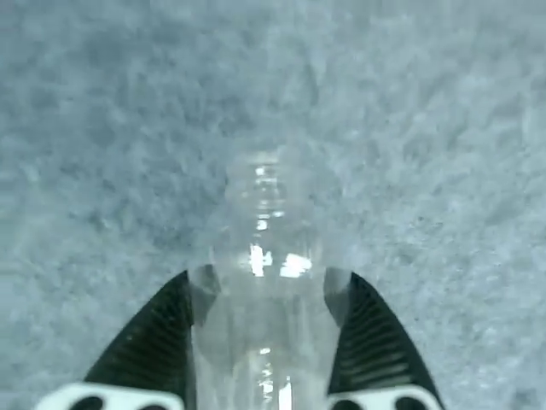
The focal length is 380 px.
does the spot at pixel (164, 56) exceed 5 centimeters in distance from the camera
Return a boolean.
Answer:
True
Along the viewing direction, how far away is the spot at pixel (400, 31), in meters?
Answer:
Estimated at 0.111 meters.
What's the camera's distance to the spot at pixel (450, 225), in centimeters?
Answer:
13.1 centimeters from the camera.
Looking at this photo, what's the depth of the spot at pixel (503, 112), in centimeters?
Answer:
I'd say 11.9 centimeters.
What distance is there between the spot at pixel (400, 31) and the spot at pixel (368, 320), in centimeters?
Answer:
8.1 centimeters or so.
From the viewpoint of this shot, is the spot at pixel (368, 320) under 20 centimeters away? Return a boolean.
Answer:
True
